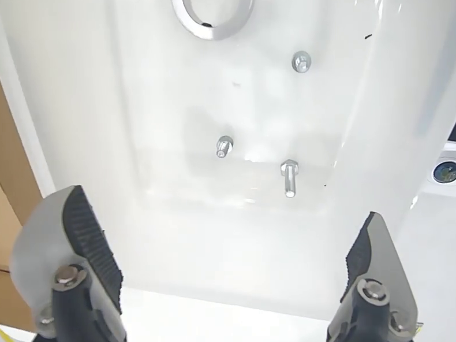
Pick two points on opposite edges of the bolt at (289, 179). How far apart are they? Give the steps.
Real span ≈ 3.2 cm
Edges: (289, 159), (289, 197)
Span in pixels = 197 − 159 = 38 px
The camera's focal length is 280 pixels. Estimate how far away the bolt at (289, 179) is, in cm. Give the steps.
Depth = focal length × real span / span in pixels = 280 × 3.2 / 38 = 23.6 cm
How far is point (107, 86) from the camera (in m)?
0.22
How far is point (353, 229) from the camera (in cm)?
25.5
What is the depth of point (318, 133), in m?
0.21
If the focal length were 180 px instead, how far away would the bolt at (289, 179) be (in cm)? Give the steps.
Depth = focal length × real span / span in pixels = 180 × 3.2 / 38 = 15.2 cm
